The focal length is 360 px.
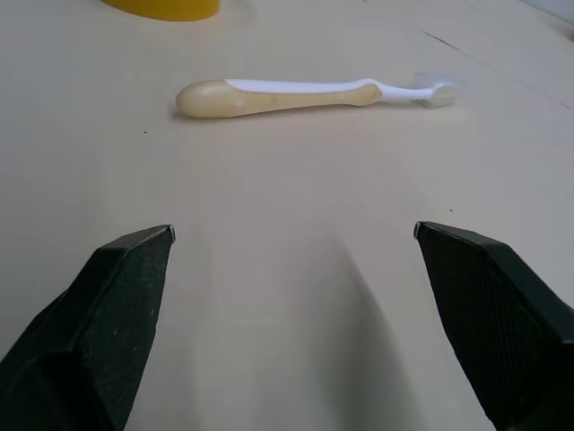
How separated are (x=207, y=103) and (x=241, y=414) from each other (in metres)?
0.125

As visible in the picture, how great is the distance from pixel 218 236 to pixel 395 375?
2.86 inches

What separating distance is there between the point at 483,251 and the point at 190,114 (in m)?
0.136

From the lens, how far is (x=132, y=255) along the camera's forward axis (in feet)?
0.243

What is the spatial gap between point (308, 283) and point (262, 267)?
17 mm

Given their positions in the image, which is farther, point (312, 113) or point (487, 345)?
point (312, 113)

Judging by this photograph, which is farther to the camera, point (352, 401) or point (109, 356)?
point (352, 401)

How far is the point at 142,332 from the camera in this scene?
77mm

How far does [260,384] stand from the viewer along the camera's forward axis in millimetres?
96

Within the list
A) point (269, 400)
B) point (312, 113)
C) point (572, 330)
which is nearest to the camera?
point (572, 330)

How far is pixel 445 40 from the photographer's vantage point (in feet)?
1.133

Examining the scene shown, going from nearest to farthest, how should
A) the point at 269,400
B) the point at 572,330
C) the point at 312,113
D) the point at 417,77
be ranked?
the point at 572,330 → the point at 269,400 → the point at 312,113 → the point at 417,77

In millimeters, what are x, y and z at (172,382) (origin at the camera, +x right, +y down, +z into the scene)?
(-28, 43, 89)

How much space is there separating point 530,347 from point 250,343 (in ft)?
0.227

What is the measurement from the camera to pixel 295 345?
10.6 centimetres

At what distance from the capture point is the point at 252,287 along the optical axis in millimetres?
115

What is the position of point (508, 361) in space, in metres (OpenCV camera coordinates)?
(0.041, 0.027, 0.064)

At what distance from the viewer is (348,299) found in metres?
0.120

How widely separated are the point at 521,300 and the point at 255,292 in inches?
2.92

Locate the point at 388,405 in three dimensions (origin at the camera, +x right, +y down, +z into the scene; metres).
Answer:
(0.030, 0.054, 0.099)

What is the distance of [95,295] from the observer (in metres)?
0.062

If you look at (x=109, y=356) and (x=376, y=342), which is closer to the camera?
(x=109, y=356)

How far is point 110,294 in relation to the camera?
64 mm
